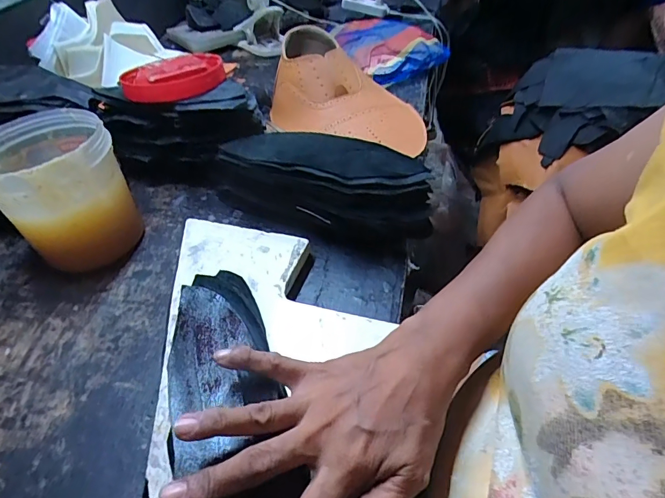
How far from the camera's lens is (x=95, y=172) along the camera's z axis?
39.6 cm

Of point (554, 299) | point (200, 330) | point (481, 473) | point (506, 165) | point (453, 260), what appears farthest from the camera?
point (453, 260)

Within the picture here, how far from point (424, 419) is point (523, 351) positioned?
7.8 cm

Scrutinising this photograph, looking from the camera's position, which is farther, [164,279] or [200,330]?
[164,279]

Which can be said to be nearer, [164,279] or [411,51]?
[164,279]

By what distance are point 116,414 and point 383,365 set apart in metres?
0.220

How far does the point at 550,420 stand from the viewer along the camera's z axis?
0.588ft

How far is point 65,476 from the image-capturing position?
11.86 inches

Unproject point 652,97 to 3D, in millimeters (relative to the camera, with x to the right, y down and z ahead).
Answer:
(639, -302, 846)

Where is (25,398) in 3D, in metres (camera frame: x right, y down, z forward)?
(-0.251, 0.123, 0.347)

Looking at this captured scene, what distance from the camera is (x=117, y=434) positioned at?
32.1 cm

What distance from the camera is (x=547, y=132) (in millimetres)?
897

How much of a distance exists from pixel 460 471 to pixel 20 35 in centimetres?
92.1

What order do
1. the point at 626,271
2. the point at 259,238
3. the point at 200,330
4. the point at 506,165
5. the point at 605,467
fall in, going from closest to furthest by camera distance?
the point at 605,467 → the point at 626,271 → the point at 200,330 → the point at 259,238 → the point at 506,165

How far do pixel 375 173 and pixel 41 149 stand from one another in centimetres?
35.5

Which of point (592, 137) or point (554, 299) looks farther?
point (592, 137)

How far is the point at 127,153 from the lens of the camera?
530 mm

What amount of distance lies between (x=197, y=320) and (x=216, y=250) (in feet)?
0.363

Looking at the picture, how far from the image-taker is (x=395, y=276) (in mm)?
414

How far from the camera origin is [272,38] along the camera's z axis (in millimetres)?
871

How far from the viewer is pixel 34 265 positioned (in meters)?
0.461

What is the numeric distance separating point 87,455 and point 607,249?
0.360m

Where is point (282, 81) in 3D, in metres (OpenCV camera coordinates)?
(-0.072, -0.242, 0.610)
